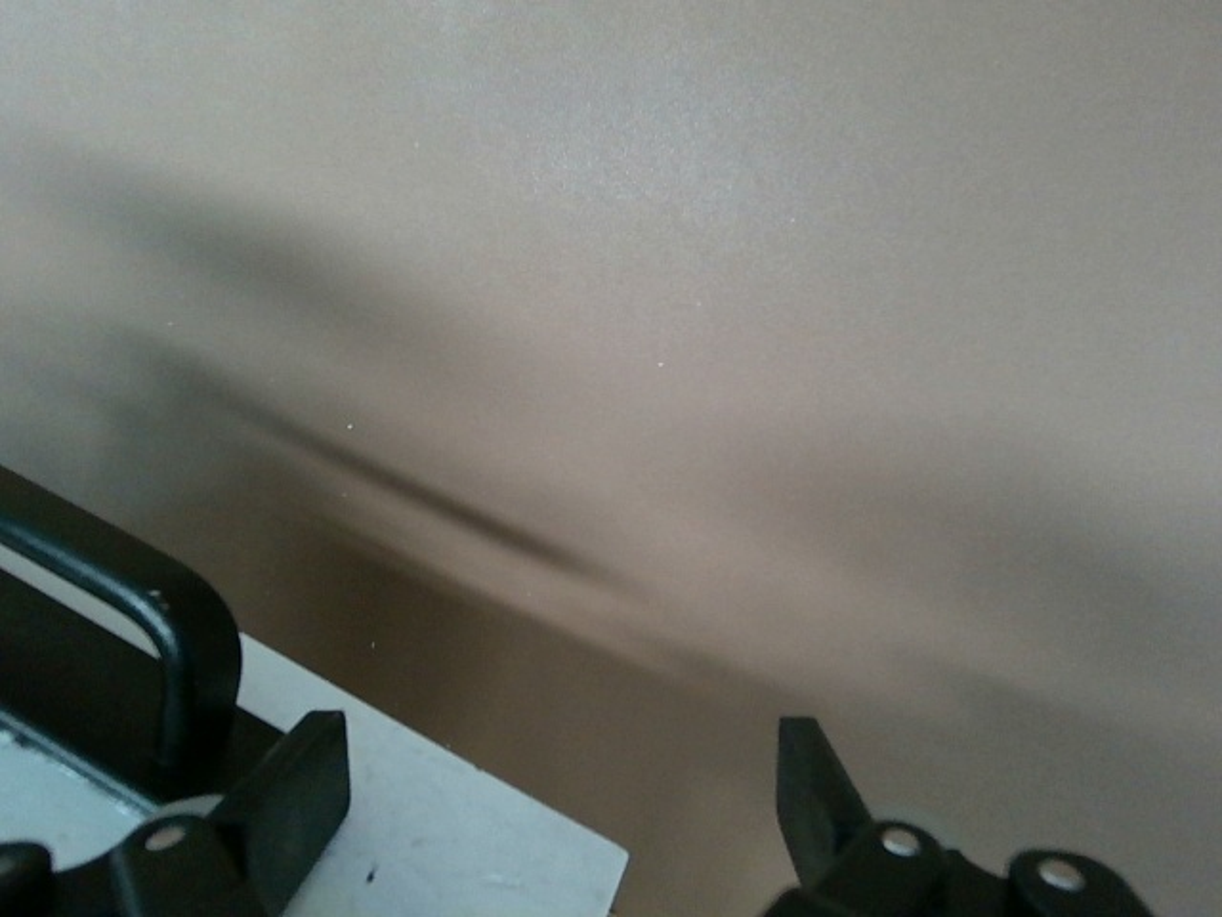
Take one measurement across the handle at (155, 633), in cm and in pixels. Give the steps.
Actual size: about 6.0 cm
Edge pixels: (57, 496), (227, 732)
Size in the image = sqrt((227 - 57)^2 + (732 - 496)^2) = 291 px
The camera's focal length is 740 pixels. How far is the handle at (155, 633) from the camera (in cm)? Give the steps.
Distance from the camera = focal length * actual size / size in the image = 740 * 6.0 / 291 = 15.3 cm
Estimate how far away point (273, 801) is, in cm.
11.9
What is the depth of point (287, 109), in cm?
27.6
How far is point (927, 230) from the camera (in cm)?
22.2
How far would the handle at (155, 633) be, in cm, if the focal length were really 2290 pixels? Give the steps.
Distance from the camera = focal length * actual size / size in the image = 2290 * 6.0 / 291 = 47.2 cm
